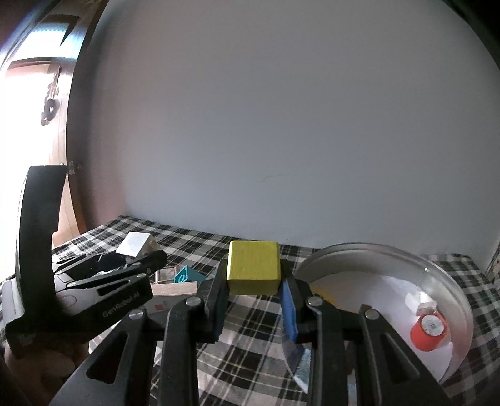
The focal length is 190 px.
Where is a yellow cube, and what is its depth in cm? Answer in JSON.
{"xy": [253, 269], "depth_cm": 9.7}
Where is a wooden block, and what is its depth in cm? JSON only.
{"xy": [175, 289], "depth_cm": 21.9}
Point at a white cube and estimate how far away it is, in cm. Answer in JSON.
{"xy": [134, 245], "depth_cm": 16.7}
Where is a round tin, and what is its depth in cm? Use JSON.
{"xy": [359, 250], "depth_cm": 27.8}
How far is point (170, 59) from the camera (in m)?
0.36
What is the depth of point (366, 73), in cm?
24.6
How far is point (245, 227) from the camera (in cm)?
43.9
